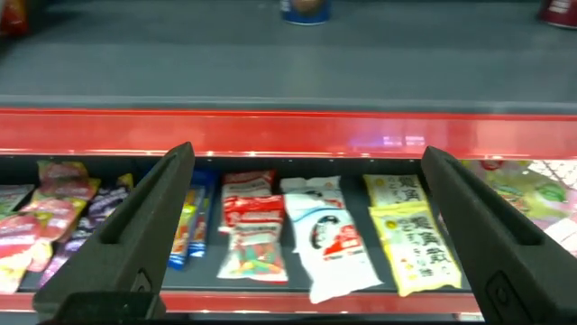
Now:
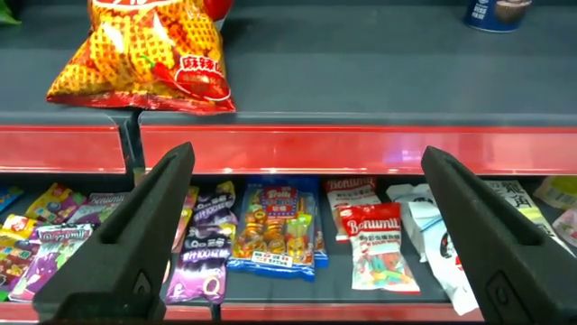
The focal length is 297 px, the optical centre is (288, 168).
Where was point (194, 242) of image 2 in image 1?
[80, 232]
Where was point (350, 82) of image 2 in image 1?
[105, 71]
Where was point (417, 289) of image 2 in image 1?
[285, 279]
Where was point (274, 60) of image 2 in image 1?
[59, 51]
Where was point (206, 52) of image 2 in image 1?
out of view
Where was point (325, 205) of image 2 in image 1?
[218, 197]
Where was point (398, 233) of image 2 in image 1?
[277, 224]
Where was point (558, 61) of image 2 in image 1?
[332, 52]
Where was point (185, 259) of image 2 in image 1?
[67, 248]
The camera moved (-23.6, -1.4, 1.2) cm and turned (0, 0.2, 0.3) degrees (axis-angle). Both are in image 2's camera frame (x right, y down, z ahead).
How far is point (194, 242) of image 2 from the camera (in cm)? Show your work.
Match in image 1: (80, 232)
Lens distortion: small
Corrected for the turn = (80, 232) rotated by (0, -0.2, -0.3) degrees = (79, 233)
Shift in x = 79 − 194 = -115 px
Pixels from centre = 79 − 288 = -209 px
Depth = (focal length × move right − pixels from centre × move ahead) ÷ shift = (297 × (-23.6) − (-209) × 1.2) ÷ (-115) = (-7009.2 − (-250.8)) ÷ (-115) = -6758.4 ÷ (-115) = 58.8 cm
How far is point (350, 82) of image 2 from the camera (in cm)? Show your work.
Match in image 1: (105, 71)
Lens distortion: small
Corrected for the turn = (105, 71) rotated by (0, -0.2, -0.3) degrees = (103, 72)
Shift in x = 103 − 350 = -247 px
Pixels from centre = 103 − 288 = -185 px
Depth = (focal length × move right − pixels from centre × move ahead) ÷ shift = (297 × (-23.6) − (-185) × 1.2) ÷ (-247) = (-7009.2 − (-222)) ÷ (-247) = -6787.2 ÷ (-247) = 27.5 cm
